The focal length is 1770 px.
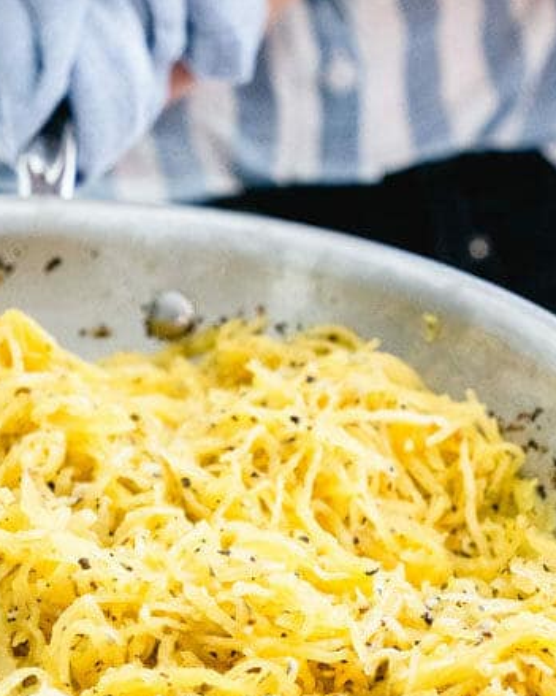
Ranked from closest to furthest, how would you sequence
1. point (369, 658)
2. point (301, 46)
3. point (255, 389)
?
point (369, 658) < point (255, 389) < point (301, 46)

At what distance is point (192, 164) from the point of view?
2.99 ft

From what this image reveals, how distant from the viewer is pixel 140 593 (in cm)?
57

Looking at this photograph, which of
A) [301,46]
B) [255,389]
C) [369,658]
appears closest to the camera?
[369,658]

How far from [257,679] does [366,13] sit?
443mm

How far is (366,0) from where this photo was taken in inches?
35.2

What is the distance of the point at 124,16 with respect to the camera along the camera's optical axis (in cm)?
71

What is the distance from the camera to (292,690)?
1.78 feet

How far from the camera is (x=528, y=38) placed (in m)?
0.91

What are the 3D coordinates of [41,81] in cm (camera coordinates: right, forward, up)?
(-9, 68, 10)

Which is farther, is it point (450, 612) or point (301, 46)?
point (301, 46)

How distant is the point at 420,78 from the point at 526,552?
330mm

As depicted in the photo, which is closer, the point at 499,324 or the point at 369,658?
the point at 369,658

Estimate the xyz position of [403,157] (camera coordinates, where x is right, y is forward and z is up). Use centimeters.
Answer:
(6, 91, 10)

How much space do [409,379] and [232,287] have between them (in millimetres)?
94

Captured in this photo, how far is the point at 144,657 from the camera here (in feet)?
1.87

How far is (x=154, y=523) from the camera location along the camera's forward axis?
2.04 ft

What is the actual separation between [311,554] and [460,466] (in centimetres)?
9

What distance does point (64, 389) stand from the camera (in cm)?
66

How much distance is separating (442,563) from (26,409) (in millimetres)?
162

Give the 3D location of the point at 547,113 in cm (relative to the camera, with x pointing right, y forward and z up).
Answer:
(14, 91, 12)

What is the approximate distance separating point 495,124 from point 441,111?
0.03 m
